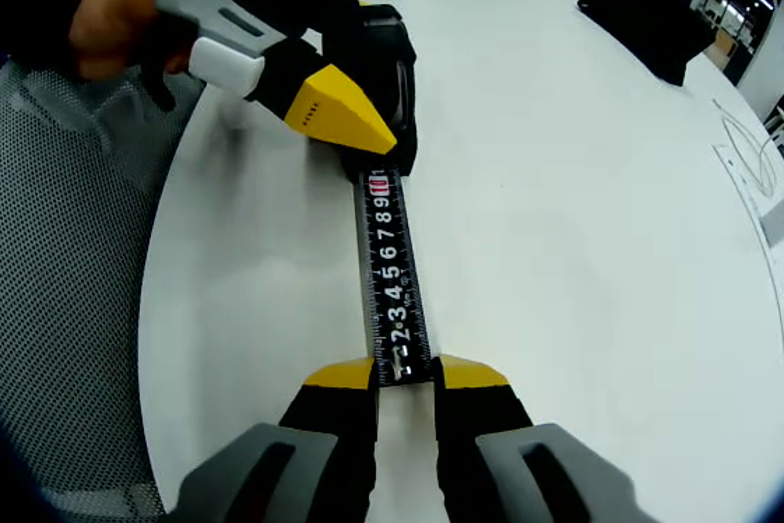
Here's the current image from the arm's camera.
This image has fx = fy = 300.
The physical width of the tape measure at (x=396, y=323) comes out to 2.4cm.
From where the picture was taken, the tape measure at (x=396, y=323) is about 12.1cm away.
